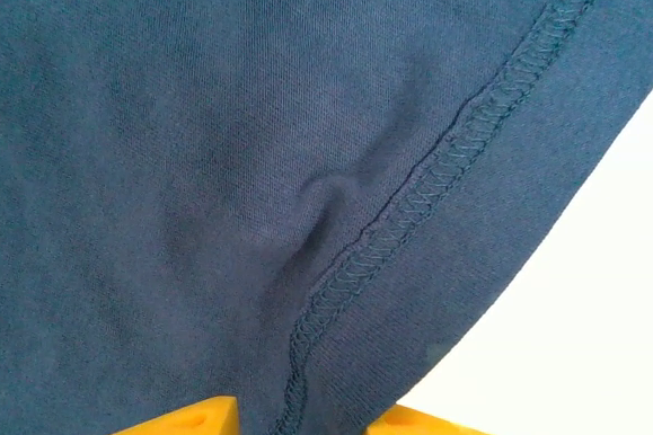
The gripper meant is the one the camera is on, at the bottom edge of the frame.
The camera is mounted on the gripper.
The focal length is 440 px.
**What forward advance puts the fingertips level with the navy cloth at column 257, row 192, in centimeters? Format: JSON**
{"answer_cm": 1.8}

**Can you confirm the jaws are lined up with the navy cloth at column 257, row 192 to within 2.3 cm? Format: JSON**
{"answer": false}

